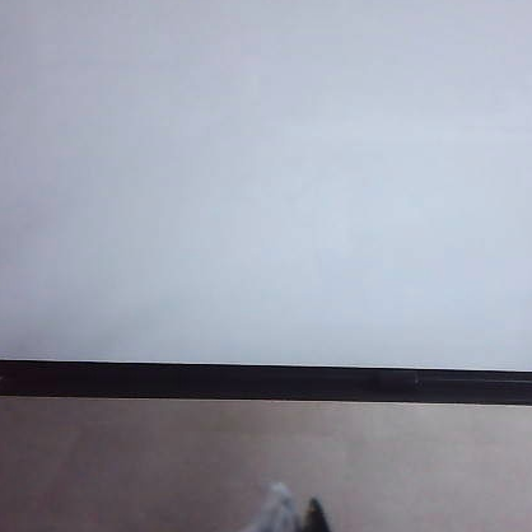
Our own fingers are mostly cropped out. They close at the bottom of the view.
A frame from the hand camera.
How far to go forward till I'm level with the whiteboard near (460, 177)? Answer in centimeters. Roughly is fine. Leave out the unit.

33

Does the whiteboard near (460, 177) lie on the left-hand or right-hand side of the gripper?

right

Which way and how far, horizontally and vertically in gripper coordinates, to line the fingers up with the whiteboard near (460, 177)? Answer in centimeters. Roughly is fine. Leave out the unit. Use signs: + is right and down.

(8, 5)

